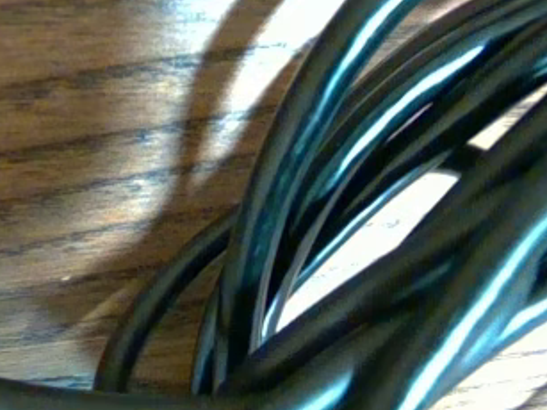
Query: farther from camera: pixel (223, 22) or pixel (505, 389)?
Result: pixel (505, 389)
Query: At what distance from the camera does pixel (396, 157) appear?
Result: 0.069 m
Query: depth from camera for pixel (118, 336)
Result: 0.077 m
